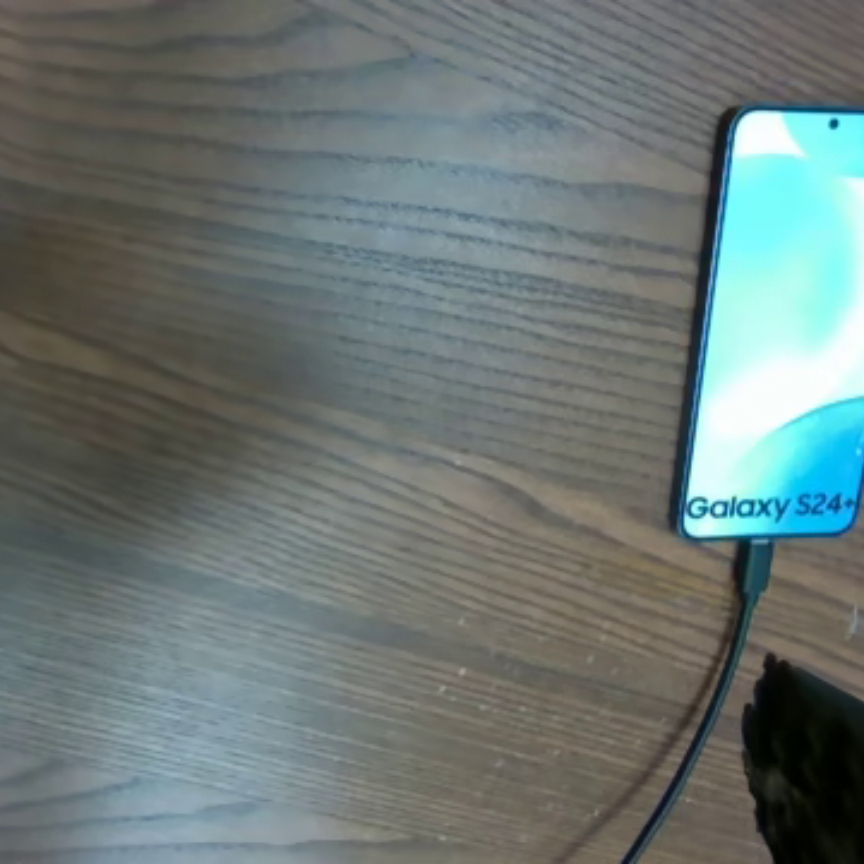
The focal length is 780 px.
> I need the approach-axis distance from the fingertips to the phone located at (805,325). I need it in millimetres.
Roughly 202 mm
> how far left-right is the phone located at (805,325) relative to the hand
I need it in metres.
Right 0.172 m
